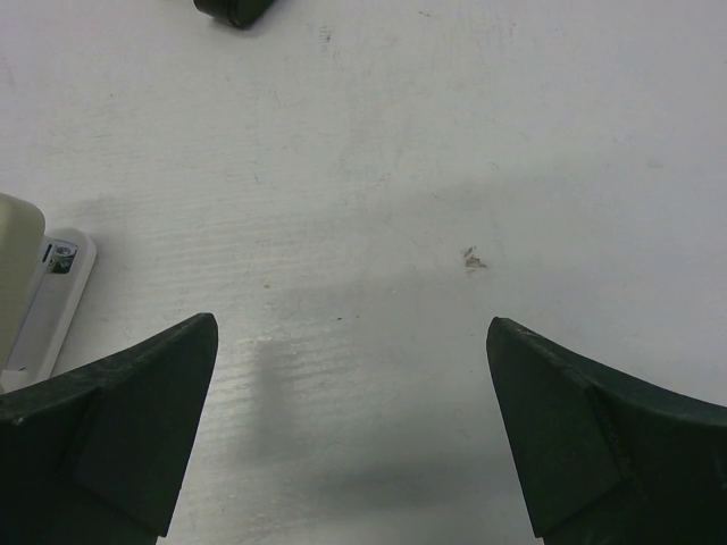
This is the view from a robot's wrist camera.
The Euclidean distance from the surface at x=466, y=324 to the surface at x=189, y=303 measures 118 millimeters.
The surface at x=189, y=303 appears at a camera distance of 192 millimeters.
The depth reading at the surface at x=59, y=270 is 191 millimeters.
